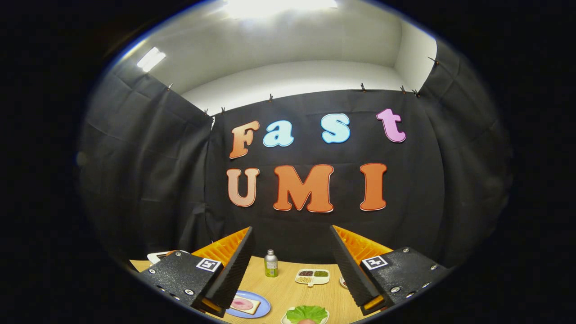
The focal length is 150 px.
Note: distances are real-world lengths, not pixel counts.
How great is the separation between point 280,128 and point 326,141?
1.205 feet

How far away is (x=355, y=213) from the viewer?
739 millimetres

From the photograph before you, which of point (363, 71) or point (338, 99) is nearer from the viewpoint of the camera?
point (338, 99)

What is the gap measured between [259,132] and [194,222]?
3.378 ft

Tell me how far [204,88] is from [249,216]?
2.890m

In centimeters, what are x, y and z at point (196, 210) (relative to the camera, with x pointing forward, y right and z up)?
(101.4, -80.4, -41.3)

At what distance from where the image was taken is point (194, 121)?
1133 mm

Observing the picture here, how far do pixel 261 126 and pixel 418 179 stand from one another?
120.5cm

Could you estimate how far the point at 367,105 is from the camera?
872mm

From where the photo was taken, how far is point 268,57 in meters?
1.766

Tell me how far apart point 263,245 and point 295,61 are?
2.880 meters

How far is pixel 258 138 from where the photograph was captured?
3.578 ft

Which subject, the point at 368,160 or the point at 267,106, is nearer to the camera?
the point at 368,160

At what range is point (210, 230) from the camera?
1.043 meters

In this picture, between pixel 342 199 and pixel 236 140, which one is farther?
pixel 236 140

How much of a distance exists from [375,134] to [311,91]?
2.370 feet

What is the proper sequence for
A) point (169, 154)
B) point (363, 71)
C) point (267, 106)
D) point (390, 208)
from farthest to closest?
1. point (363, 71)
2. point (267, 106)
3. point (169, 154)
4. point (390, 208)

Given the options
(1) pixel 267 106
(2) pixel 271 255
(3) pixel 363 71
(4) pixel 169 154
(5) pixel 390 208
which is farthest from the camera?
(3) pixel 363 71

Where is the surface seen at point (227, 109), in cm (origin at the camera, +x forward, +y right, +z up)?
(139.0, -69.9, 73.0)

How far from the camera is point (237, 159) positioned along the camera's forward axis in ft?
3.673

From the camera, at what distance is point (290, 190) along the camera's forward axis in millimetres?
894

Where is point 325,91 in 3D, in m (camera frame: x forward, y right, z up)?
(1.022, 0.268, 0.710)

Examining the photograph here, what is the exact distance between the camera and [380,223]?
2.223 feet
